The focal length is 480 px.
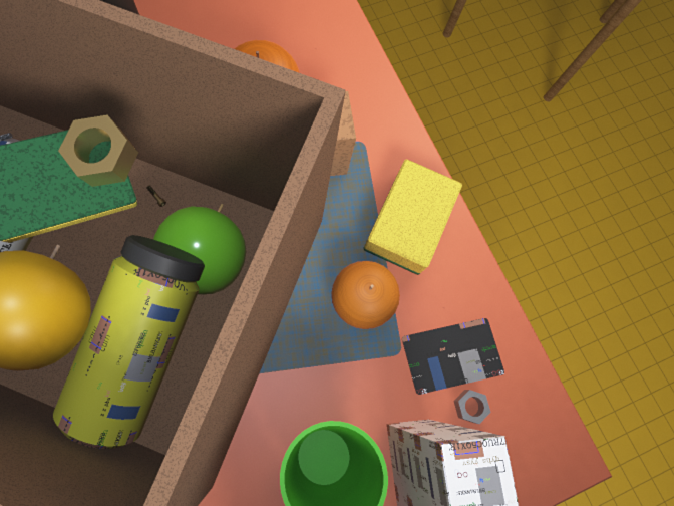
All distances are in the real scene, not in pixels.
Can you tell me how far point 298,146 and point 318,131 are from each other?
0.235ft

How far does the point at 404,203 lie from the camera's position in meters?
0.458

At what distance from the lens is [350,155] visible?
0.456 meters

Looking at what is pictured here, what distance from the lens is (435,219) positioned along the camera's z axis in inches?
17.97

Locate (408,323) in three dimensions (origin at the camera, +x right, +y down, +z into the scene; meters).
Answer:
(0.068, 0.067, 0.462)

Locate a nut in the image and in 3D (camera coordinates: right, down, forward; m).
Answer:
[481, 406], at (0.129, 0.137, 0.440)

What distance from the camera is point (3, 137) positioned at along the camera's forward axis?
35.3 cm

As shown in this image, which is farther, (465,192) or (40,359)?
(465,192)

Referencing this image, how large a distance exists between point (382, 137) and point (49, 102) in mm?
322

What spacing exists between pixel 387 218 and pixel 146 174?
243 millimetres

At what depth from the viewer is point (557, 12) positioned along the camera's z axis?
5.444 ft

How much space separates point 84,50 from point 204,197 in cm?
18.3

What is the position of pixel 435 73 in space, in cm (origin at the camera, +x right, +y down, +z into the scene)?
(31.2, -56.7, 155.3)

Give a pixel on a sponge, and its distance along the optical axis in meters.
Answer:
(40, 188), 0.311 meters

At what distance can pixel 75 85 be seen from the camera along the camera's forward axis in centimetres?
37.0

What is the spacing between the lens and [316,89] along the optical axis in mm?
269

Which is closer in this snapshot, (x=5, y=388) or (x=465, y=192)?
(x=5, y=388)

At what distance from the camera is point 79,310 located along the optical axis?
0.310 m
